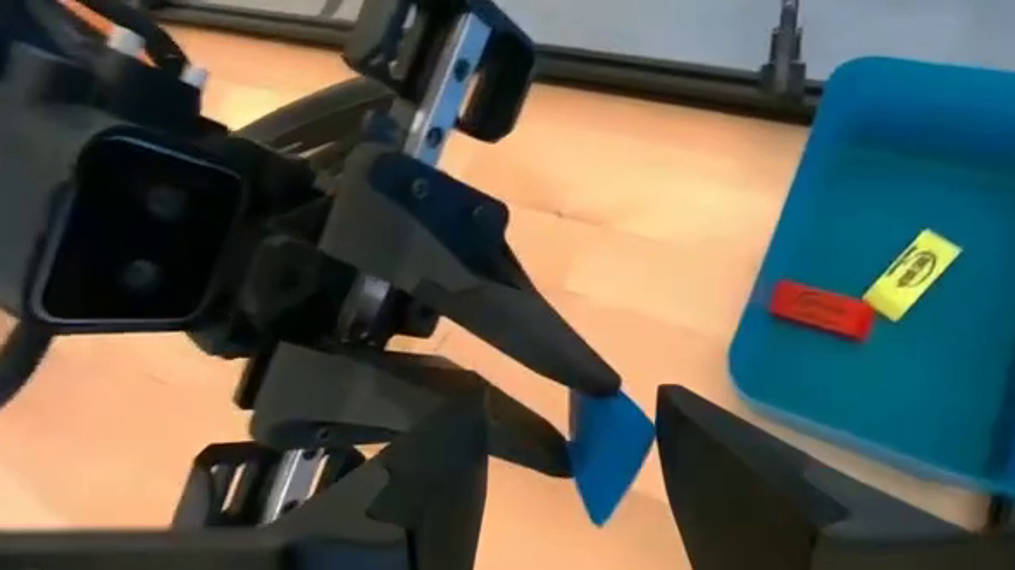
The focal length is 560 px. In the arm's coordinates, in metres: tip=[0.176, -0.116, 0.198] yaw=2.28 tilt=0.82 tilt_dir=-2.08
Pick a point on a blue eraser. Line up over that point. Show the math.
Blue eraser: at (609, 452)
Where the gripper would land: (597, 415)
Offset right in the image ≈ 0.002 m
Offset up in the image ≈ -0.007 m
Image right, in the arm's axes = (cos(yaw), sin(yaw)) = (cos(2.28), sin(2.28)) = (-0.651, 0.759)
Image up, in the arm's axes = (-sin(yaw), cos(yaw)) = (-0.759, -0.651)
Move = offset right · image right + offset up · image up = 0.002 · (-0.651, 0.759) + (-0.007) · (-0.759, -0.651) = (0.004, 0.006) m
New position = tip + move = (0.176, -0.116) + (0.004, 0.006) = (0.180, -0.110) m
Length of the move = √(0.004² + 0.006²) = 0.007 m
Lined up to begin with (within 0.02 m)? 0.007 < 0.02, so yes
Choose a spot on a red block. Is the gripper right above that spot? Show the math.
Red block: at (821, 309)
Where the gripper would land: (597, 415)
Offset right in the image ≈ 0.080 m
Offset up in the image ≈ 0.092 m
Image right, in the arm's axes = (cos(yaw), sin(yaw)) = (cos(2.28), sin(2.28)) = (-0.651, 0.759)
Image up, in the arm's axes = (-sin(yaw), cos(yaw)) = (-0.759, -0.651)
Move = offset right · image right + offset up · image up = 0.080 · (-0.651, 0.759) + 0.092 · (-0.759, -0.651) = (-0.122, 0.001) m
New position = tip + move = (0.176, -0.116) + (-0.122, 0.001) = (0.054, -0.115) m
Length of the move = √((-0.122)² + 0.001²) = 0.122 m
Lined up (within 0.02 m)? 0.122 ≥ 0.02, so no
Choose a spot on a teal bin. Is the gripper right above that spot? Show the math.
Teal bin: at (807, 388)
Where the gripper would land: (597, 415)
Offset right in the image ≈ 0.068 m
Offset up in the image ≈ 0.051 m
Image right, in the arm's axes = (cos(yaw), sin(yaw)) = (cos(2.28), sin(2.28)) = (-0.651, 0.759)
Image up, in the arm's axes = (-sin(yaw), cos(yaw)) = (-0.759, -0.651)
Move = offset right · image right + offset up · image up = 0.068 · (-0.651, 0.759) + 0.051 · (-0.759, -0.651) = (-0.083, 0.018) m
New position = tip + move = (0.176, -0.116) + (-0.083, 0.018) = (0.093, -0.098) m
Length of the move = √((-0.083)² + 0.018²) = 0.085 m
Lined up (within 0.02 m)? 0.085 ≥ 0.02, so no
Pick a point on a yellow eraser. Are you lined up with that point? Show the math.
Yellow eraser: at (912, 274)
Where the gripper would land: (597, 415)
Offset right in the image ≈ 0.128 m
Offset up in the image ≈ 0.108 m
Image right, in the arm's axes = (cos(yaw), sin(yaw)) = (cos(2.28), sin(2.28)) = (-0.651, 0.759)
Image up, in the arm's axes = (-sin(yaw), cos(yaw)) = (-0.759, -0.651)
Move = offset right · image right + offset up · image up = 0.128 · (-0.651, 0.759) + 0.108 · (-0.759, -0.651) = (-0.165, 0.027) m
New position = tip + move = (0.176, -0.116) + (-0.165, 0.027) = (0.011, -0.089) m
Length of the move = √((-0.165)² + 0.027²) = 0.167 m
Lined up (within 0.02 m)? 0.167 ≥ 0.02, so no
